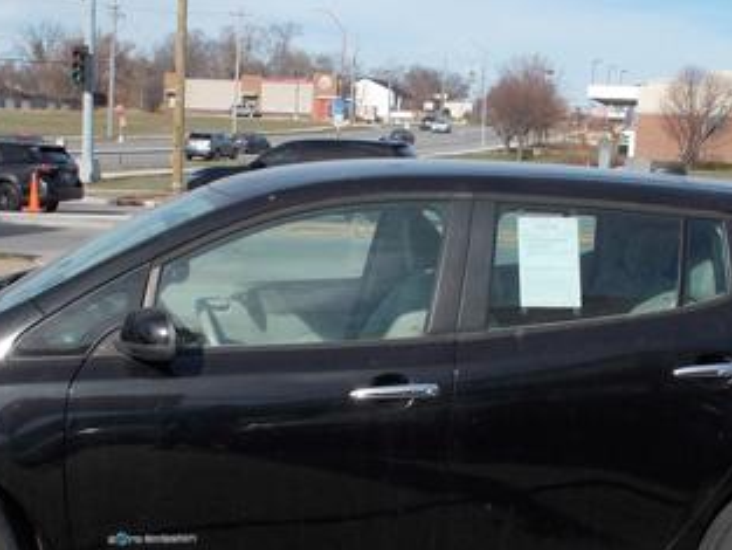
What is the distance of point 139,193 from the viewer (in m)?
31.6

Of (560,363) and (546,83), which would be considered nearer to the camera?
(560,363)

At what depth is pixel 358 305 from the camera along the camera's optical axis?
3.75 metres

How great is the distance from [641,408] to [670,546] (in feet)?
1.60

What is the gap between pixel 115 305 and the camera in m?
3.59

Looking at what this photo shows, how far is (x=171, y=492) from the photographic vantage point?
348 centimetres

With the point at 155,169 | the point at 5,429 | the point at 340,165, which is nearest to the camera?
the point at 5,429

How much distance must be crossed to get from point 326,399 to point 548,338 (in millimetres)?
732

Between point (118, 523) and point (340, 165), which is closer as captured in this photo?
point (118, 523)

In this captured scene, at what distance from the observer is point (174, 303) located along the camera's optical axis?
364 centimetres

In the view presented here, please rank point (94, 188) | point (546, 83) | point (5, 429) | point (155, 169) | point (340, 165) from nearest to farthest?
point (5, 429) → point (340, 165) → point (94, 188) → point (155, 169) → point (546, 83)

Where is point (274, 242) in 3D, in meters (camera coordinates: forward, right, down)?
(3.79, -0.29, -0.10)

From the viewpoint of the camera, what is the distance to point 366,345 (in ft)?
12.0

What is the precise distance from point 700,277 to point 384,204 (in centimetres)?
104

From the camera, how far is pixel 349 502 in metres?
3.58

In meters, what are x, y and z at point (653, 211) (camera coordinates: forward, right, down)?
(3.93, 0.93, -0.20)

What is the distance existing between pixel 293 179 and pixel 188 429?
95cm

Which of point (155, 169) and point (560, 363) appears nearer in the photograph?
point (560, 363)

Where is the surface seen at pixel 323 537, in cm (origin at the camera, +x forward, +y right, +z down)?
(360, -13, 80)

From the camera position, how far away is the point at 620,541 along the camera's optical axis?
3.78m

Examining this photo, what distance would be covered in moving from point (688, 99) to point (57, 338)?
69286 mm

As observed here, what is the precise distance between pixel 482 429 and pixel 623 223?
0.84 metres

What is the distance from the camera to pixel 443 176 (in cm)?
388
